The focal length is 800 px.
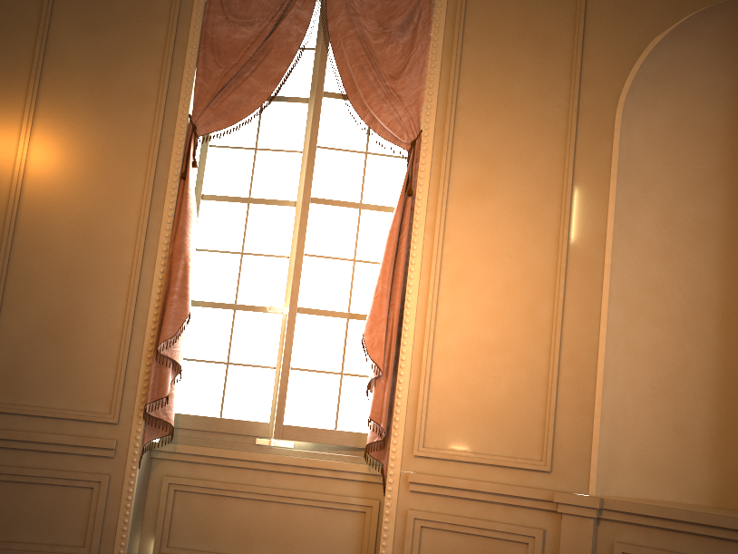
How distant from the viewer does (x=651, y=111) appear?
3.97 m

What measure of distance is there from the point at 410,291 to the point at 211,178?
1.42 metres

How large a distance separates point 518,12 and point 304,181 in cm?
148

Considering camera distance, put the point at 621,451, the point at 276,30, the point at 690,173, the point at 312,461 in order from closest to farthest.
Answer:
the point at 621,451 < the point at 690,173 < the point at 312,461 < the point at 276,30

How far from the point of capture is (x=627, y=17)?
3940 millimetres

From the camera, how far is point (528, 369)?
3.83 m

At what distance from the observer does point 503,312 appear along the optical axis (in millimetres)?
3956

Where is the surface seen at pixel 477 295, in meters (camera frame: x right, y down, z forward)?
(0.55, 0.09, 4.04)

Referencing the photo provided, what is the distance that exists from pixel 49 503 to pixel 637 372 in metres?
3.01

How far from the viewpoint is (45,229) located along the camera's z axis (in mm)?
4311

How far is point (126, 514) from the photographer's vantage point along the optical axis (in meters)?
4.13

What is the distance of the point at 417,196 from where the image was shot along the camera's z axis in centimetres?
427

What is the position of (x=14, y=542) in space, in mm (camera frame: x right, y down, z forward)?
(-1782, 1335, 4036)

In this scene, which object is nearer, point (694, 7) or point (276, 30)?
point (694, 7)

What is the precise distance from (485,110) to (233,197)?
1.52 meters

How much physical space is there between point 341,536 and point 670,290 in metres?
2.12

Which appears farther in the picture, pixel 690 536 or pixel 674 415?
pixel 674 415

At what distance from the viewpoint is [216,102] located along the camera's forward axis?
454 centimetres

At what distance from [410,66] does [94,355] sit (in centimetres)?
228

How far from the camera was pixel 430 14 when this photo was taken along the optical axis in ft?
14.7

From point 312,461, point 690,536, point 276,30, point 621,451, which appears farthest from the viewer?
point 276,30

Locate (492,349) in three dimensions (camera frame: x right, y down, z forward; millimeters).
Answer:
(611, 359, 3941)

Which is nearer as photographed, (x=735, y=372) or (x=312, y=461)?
(x=735, y=372)
